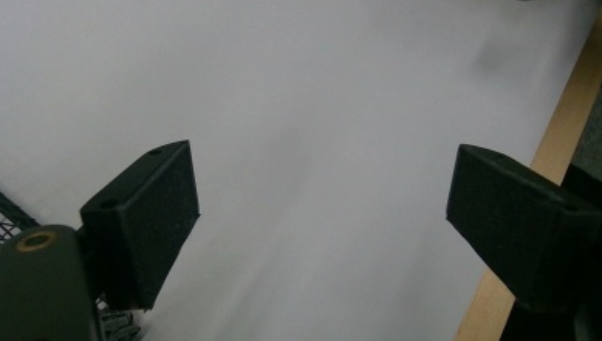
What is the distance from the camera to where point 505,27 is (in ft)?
0.843

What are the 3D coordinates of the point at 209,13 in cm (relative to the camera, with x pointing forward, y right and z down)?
(23.9, -6.5, -11.2)

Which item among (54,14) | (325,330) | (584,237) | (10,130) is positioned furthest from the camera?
(54,14)

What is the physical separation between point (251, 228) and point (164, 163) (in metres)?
0.118

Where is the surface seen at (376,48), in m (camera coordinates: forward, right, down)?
(0.239, 0.054, -0.086)

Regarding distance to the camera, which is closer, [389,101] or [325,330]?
[325,330]

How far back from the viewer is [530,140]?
22.6 centimetres

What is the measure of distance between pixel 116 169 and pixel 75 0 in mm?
135

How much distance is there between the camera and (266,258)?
0.193 metres

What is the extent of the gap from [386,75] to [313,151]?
78mm

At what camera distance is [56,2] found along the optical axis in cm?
23.4

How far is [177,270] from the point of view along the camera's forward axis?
0.186m

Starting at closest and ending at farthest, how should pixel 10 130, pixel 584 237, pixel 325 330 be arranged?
pixel 584 237 < pixel 325 330 < pixel 10 130

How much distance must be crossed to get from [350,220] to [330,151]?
0.146 feet

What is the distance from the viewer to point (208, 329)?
0.180 meters

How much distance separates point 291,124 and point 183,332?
133 mm

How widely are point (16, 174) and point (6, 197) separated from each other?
14 millimetres

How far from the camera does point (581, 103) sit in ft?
0.794

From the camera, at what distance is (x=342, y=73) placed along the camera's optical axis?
229 millimetres

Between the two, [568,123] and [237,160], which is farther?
[568,123]

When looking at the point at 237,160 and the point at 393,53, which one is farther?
the point at 393,53

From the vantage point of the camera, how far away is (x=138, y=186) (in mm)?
74

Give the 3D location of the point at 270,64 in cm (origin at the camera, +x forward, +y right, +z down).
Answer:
(22.7, -2.1, -7.2)
